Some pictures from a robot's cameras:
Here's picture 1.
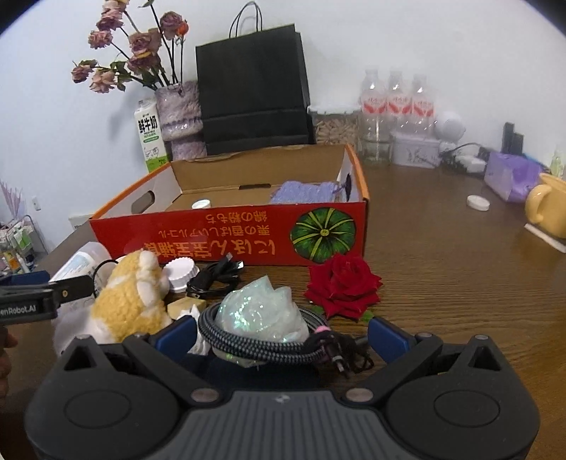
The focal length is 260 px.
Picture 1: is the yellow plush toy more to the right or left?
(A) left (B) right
A
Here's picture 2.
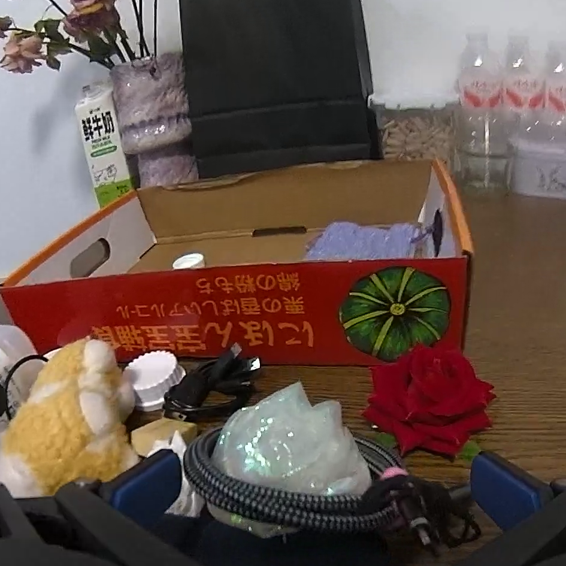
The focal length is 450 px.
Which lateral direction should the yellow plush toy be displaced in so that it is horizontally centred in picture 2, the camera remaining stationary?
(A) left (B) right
B
